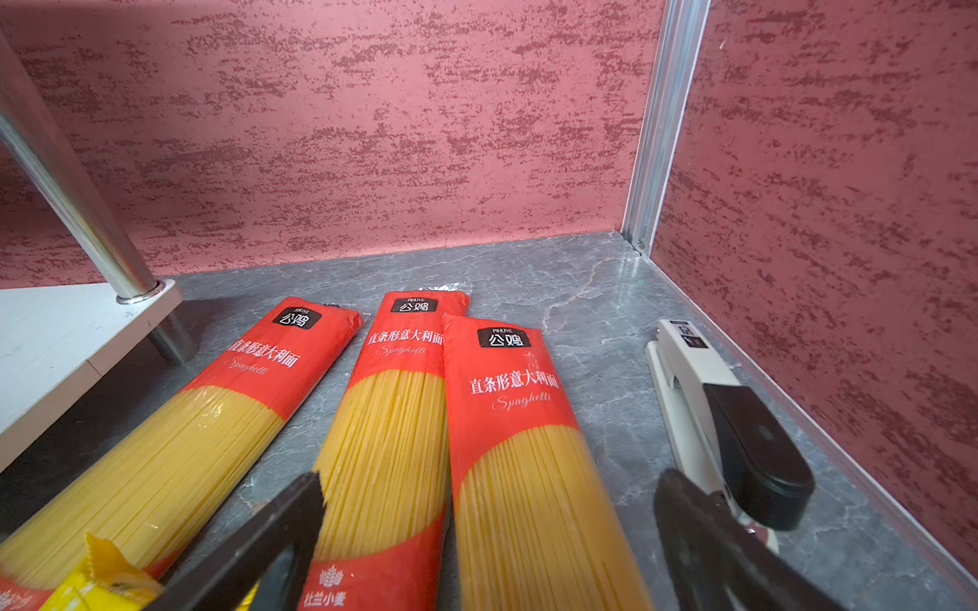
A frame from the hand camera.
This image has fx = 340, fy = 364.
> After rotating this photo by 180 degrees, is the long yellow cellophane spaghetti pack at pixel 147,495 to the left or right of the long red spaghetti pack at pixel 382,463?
Right.
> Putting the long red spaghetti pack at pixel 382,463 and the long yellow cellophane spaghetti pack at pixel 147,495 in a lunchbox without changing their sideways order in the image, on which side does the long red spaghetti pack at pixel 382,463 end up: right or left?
Right.
